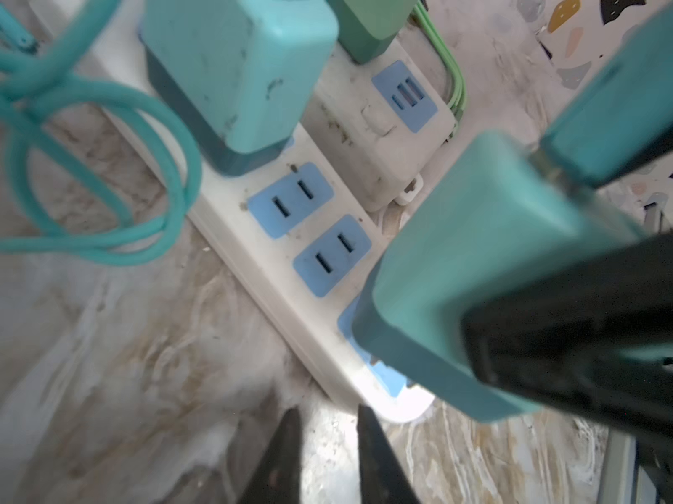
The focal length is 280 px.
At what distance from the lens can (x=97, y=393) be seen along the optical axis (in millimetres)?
81

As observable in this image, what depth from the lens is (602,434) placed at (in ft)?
0.66

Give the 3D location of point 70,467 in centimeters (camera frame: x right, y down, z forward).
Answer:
(-7.3, 5.5, 7.4)

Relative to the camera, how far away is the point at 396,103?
0.490ft

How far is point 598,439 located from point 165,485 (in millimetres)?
269

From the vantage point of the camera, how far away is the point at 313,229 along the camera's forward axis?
104mm

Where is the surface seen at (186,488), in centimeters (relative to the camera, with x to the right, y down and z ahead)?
(-4.7, 6.9, 8.4)

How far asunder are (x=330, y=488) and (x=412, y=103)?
0.17 m

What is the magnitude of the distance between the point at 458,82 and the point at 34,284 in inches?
11.20

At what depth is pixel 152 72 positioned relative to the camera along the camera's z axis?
0.265ft

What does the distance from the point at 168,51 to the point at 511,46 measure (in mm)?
413

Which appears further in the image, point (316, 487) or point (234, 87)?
point (316, 487)

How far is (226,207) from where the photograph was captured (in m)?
0.09

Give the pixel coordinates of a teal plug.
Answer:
[456,279]

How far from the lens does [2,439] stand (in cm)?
6.9

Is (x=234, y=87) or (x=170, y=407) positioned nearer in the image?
(x=234, y=87)

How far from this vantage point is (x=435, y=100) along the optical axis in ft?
0.54

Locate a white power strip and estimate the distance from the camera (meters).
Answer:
(234, 232), 0.088 meters

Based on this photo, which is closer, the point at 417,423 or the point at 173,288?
the point at 173,288
